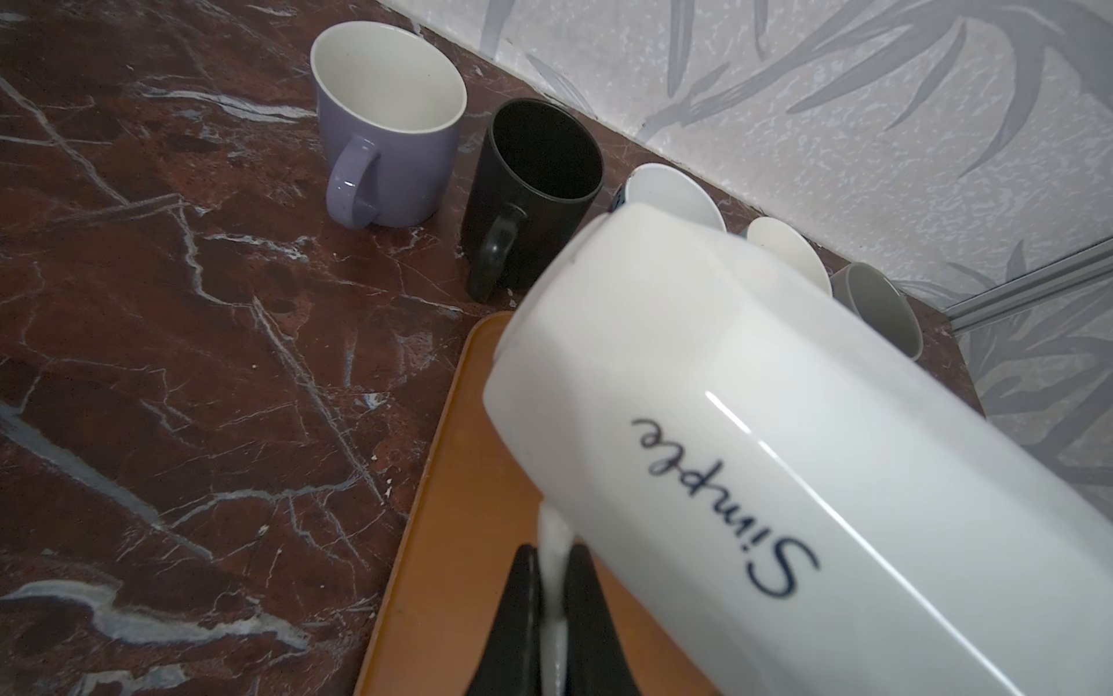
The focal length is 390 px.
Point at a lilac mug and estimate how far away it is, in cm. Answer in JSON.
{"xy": [392, 95], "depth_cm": 27.7}
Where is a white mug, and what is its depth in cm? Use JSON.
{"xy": [836, 535], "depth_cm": 6.0}
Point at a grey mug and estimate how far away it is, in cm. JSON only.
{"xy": [864, 288], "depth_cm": 32.5}
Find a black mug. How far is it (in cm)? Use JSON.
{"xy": [539, 172], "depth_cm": 29.7}
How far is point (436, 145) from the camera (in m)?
0.239
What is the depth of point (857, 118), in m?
0.445
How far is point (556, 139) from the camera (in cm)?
28.0
